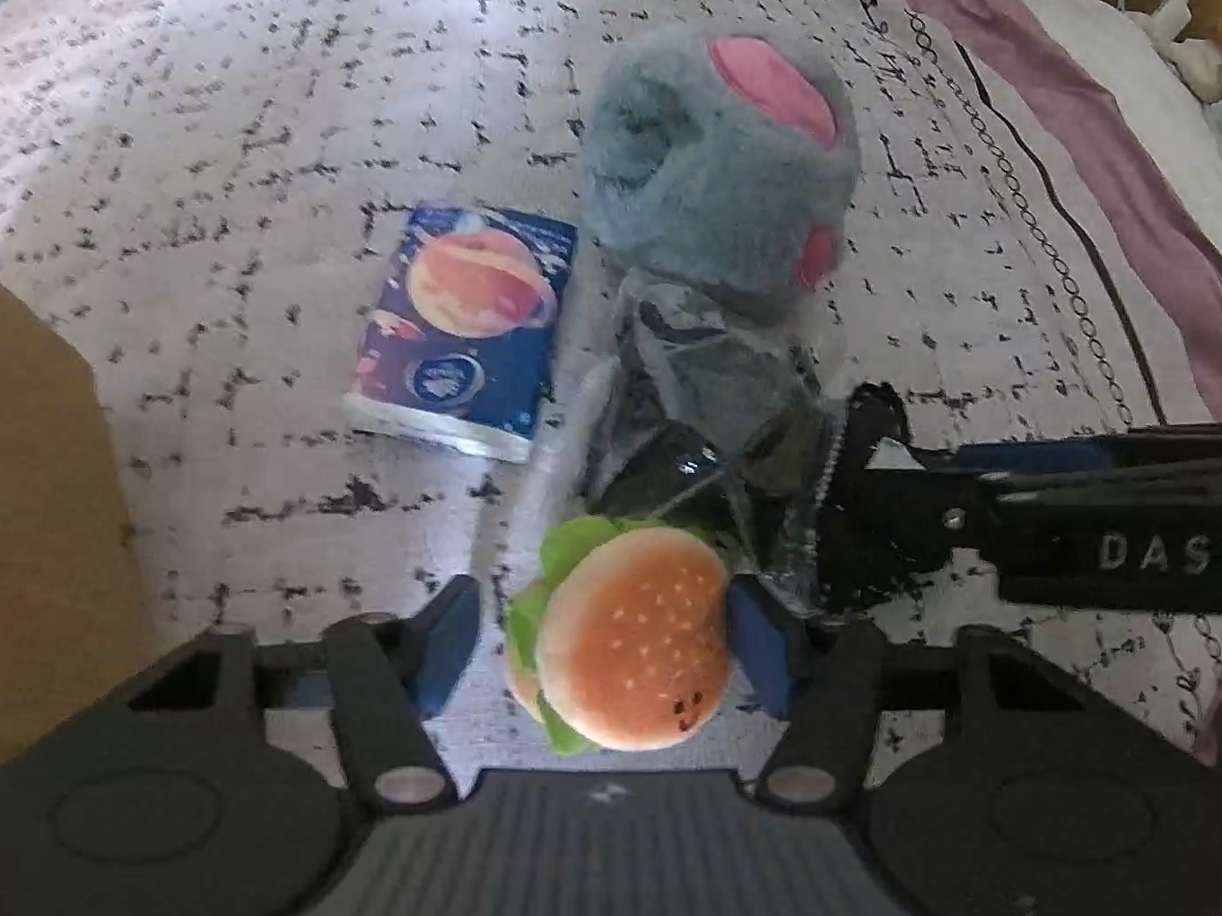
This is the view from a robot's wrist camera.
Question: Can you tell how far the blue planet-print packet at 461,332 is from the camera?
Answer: around 17.3 centimetres

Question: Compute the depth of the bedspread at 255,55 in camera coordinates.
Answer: around 26.7 centimetres

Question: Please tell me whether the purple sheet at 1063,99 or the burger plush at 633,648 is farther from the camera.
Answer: the purple sheet

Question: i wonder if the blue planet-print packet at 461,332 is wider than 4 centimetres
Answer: yes

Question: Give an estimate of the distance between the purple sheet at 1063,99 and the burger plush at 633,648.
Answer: around 44.1 centimetres

